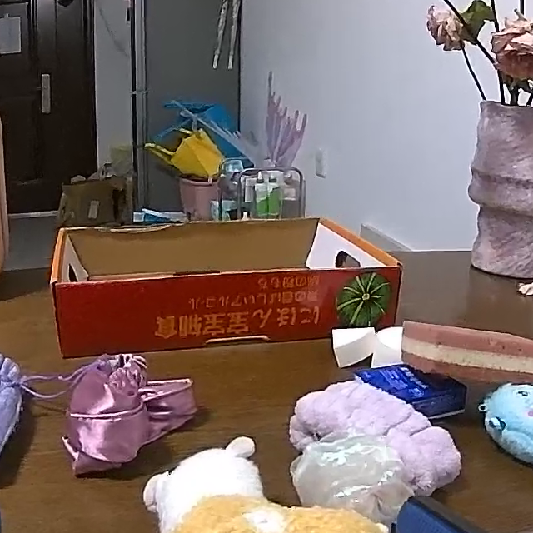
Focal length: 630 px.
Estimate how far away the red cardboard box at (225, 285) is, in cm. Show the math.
Physical size ≈ 32.9 cm
Opposite edges: (52, 293), (401, 277)
Size in the image = √((401 - 52)² + (293 - 277)²) = 349 px
Distance = focal length · physical size / size in the image = 630 · 32.9 / 349 = 59.4 cm
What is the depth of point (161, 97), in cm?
309.0
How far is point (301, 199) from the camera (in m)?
2.334
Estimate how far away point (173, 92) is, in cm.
309.3
